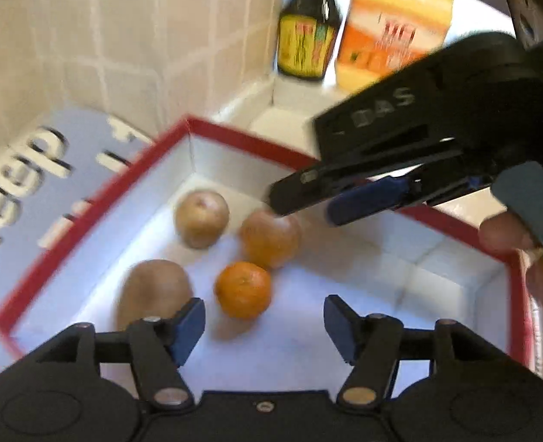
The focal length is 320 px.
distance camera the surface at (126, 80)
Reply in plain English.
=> The estimated depth of the surface at (126, 80) from the camera is 0.252 m.
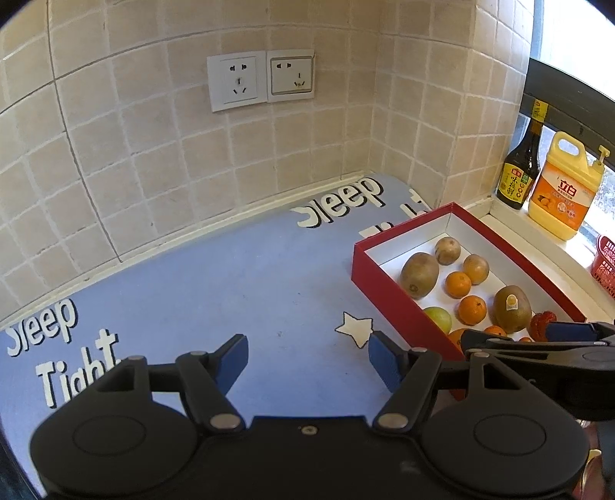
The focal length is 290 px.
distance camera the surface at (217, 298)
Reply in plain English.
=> The estimated depth of the surface at (217, 298) from the camera is 0.380 m.
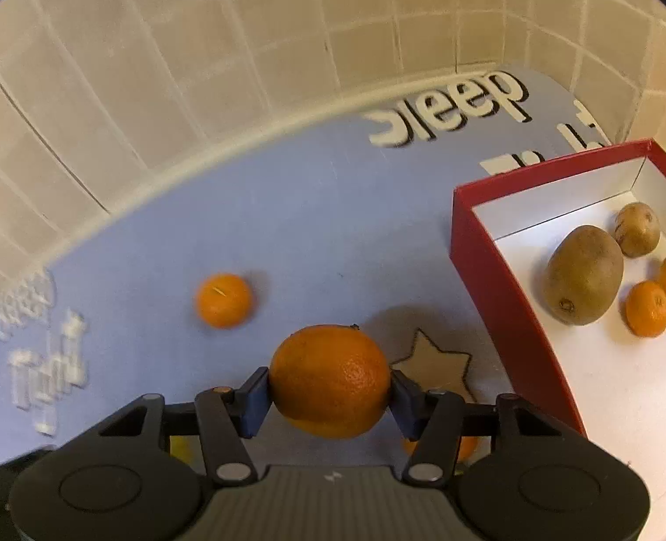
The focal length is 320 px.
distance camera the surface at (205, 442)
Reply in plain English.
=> The estimated depth of the surface at (205, 442) from the camera is 0.062 m.
